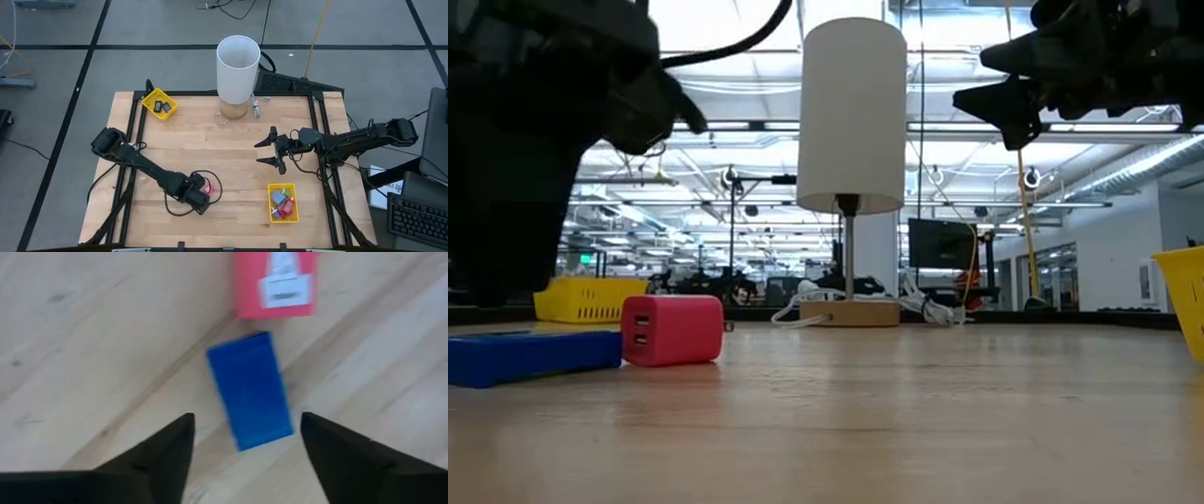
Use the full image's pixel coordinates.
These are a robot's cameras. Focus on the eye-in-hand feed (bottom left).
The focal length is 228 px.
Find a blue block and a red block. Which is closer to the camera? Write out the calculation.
Blue block: pixel (250, 391), depth ≈ 12.3 cm
Red block: pixel (275, 283), depth ≈ 9.5 cm
Depths: 9.5 < 12.3
Answer: red block
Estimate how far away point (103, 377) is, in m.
0.13
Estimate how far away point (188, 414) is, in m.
0.10
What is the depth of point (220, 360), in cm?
11.6
